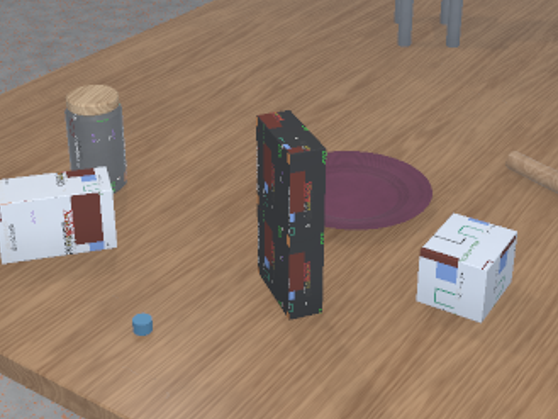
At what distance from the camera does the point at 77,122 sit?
3.927ft

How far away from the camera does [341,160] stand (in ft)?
4.30

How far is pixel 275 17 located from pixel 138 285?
2.848ft

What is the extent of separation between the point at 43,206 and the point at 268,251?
10.07 inches

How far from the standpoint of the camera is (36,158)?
52.78 inches

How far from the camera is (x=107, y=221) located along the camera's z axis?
1.13 meters

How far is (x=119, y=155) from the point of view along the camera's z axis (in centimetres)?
123.6

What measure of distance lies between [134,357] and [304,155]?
10.10 inches

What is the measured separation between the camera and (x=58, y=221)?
111.3 cm

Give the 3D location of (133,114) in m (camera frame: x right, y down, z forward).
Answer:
(-0.214, -0.139, 1.461)

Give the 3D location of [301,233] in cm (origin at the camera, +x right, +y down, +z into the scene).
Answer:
(2.1, 2.3, 98.4)

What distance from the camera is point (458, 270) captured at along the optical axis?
1015 mm

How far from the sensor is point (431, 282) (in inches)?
40.93

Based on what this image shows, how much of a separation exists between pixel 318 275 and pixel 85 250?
0.940ft
